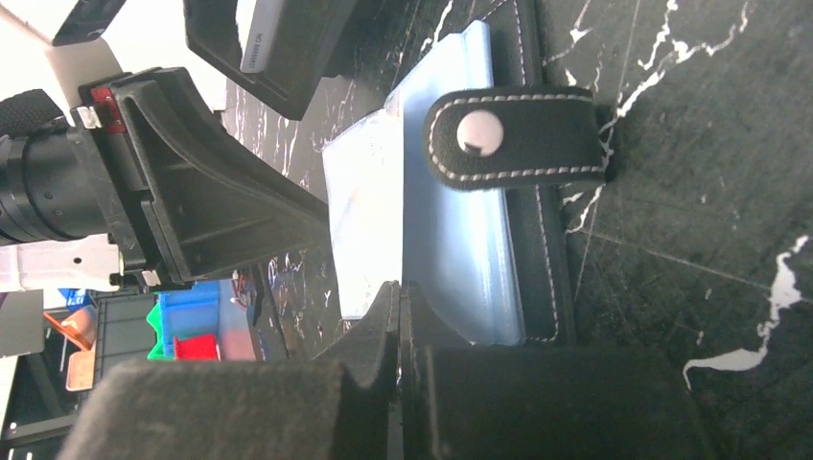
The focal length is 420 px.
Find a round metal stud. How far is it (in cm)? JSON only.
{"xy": [481, 133], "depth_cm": 9.1}
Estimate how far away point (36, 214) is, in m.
0.200
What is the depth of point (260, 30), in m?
0.190
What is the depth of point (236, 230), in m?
0.222
